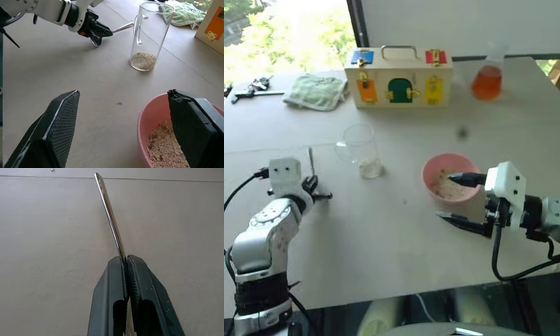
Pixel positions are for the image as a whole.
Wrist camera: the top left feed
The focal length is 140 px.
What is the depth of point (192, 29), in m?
0.46
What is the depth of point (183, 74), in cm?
31.5
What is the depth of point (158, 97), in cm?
18.8
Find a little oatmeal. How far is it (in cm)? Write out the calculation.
Position in the image: (143, 60)
Endpoints: (132, 56), (154, 64)
Size in the image = sqrt((154 - 132)^2 + (64 - 56)^2) = 23 px
Actual size: about 5.0 cm
Depth = focal length * actual size / size in the image = 140 * 5.0 / 23 = 30.4 cm
